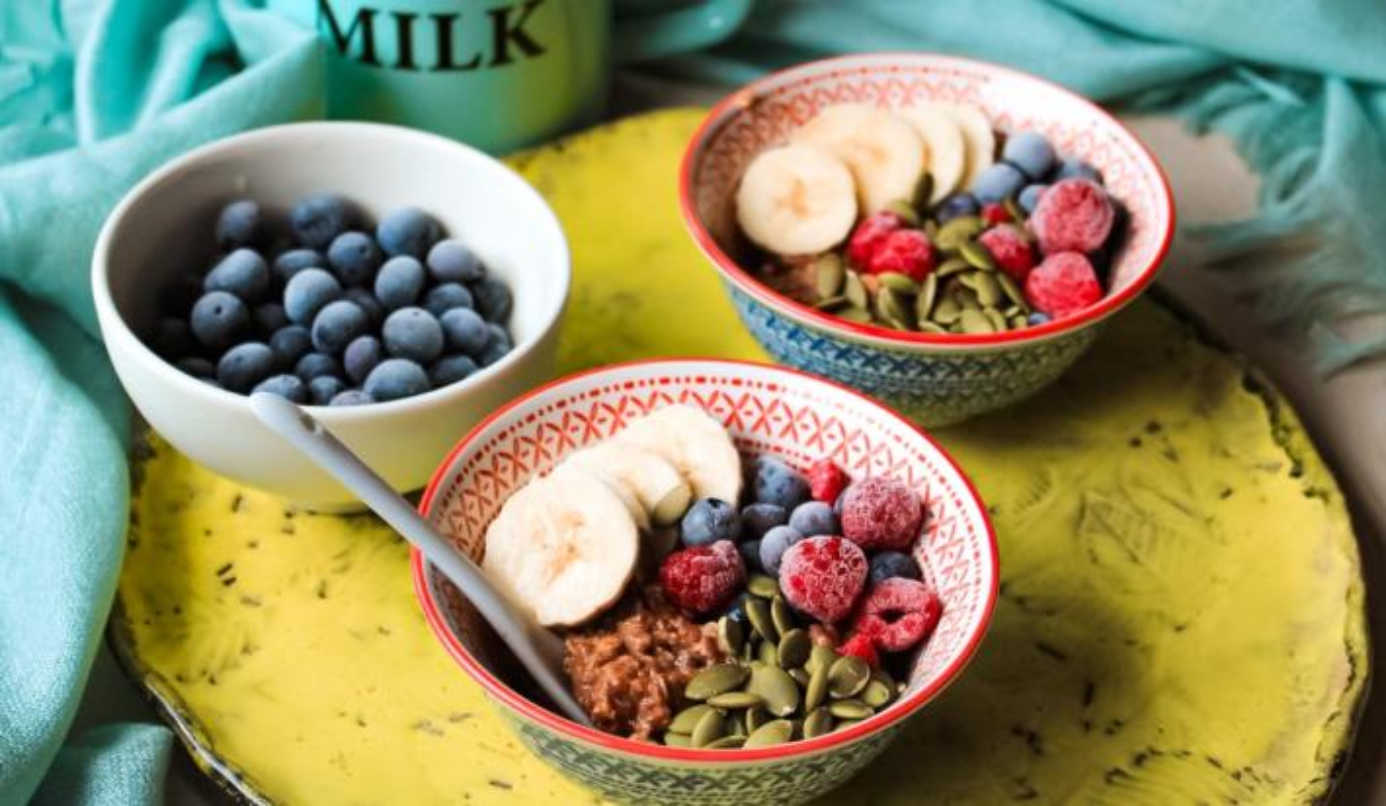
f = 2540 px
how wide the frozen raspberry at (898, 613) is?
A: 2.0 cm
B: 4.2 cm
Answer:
A
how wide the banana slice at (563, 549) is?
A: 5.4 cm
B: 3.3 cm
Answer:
B
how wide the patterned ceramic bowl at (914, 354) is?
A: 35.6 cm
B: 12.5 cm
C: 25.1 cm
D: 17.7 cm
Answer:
B
